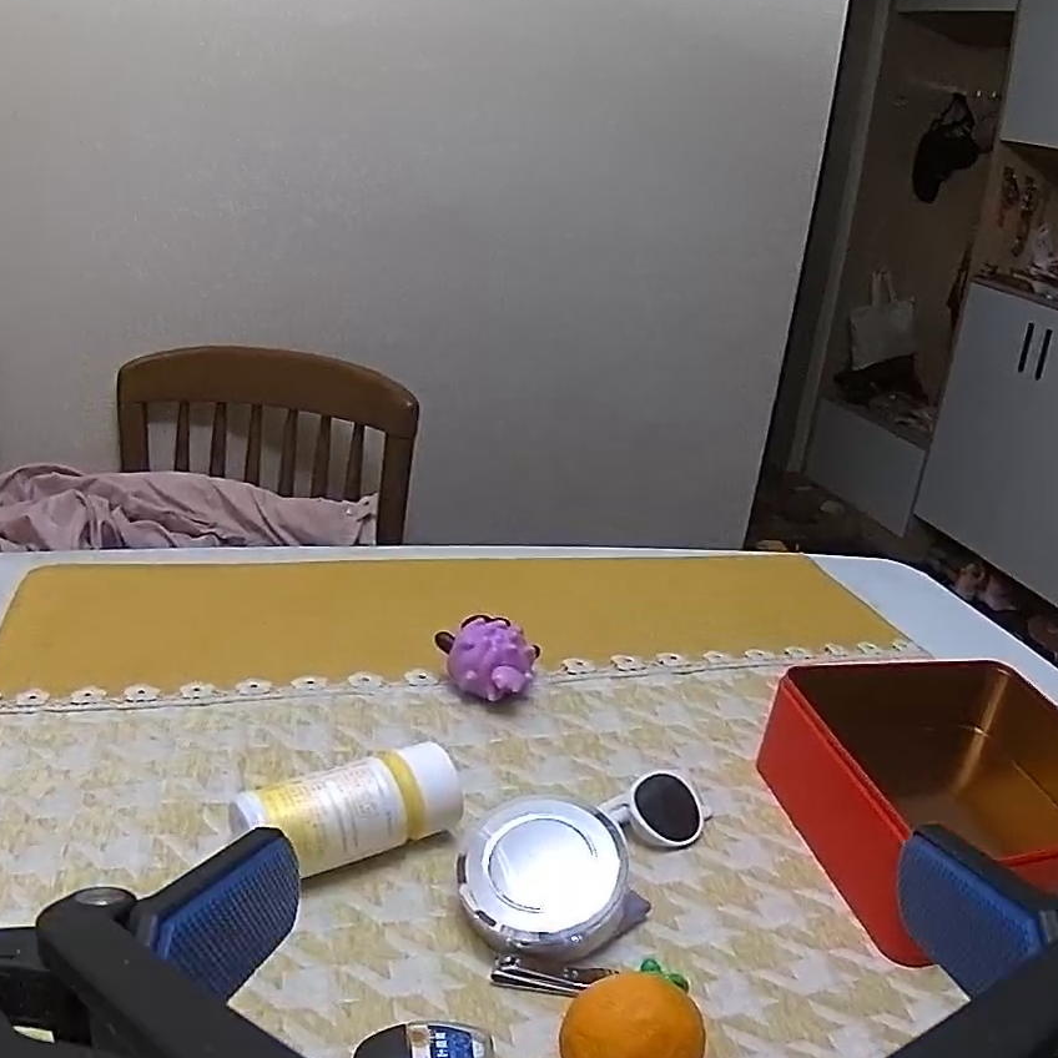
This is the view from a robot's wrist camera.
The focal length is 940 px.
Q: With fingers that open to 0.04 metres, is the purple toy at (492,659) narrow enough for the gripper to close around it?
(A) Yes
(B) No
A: B
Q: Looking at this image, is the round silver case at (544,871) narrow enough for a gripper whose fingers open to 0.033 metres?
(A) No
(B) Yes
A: A
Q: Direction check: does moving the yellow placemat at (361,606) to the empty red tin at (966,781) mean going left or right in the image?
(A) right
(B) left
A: A
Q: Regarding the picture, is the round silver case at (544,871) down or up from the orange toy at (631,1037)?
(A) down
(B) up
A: B
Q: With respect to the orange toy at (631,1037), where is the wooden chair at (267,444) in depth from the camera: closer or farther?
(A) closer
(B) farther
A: B
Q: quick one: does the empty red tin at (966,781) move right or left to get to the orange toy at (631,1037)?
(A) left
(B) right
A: A
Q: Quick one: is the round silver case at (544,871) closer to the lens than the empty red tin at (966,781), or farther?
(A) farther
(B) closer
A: B
